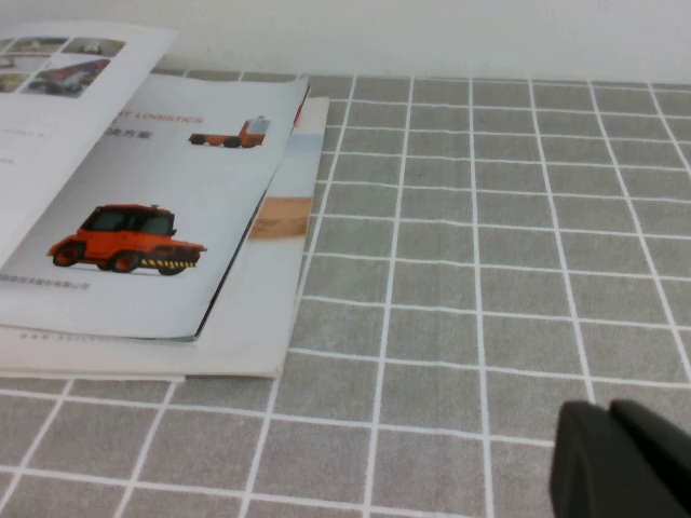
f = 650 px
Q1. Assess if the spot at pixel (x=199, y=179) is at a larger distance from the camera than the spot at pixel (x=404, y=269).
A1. Yes.

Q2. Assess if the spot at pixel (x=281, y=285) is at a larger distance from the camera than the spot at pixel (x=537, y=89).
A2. No.

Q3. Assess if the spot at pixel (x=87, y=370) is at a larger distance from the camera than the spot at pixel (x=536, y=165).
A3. No.

